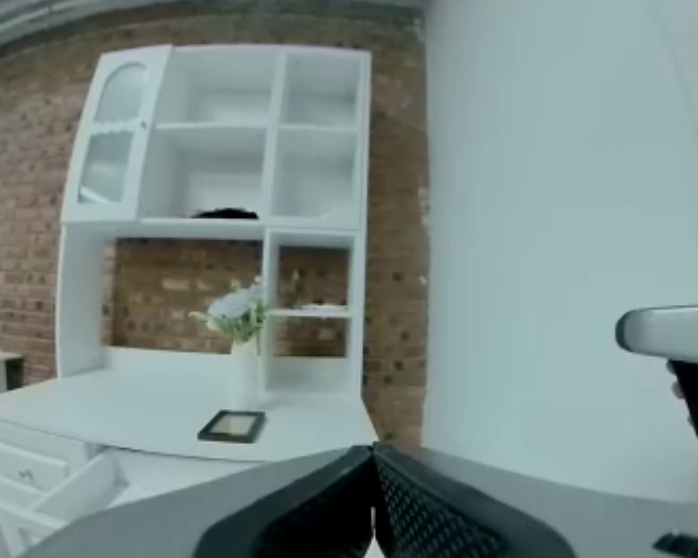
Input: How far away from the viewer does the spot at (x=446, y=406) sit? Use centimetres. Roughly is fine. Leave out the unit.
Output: 102
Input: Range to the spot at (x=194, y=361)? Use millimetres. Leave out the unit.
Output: 1063
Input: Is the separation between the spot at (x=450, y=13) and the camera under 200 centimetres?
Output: yes
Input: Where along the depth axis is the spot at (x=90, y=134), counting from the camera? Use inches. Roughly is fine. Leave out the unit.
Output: 33
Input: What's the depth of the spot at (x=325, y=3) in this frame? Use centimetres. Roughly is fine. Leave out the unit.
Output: 130
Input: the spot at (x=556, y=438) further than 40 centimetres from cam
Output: yes
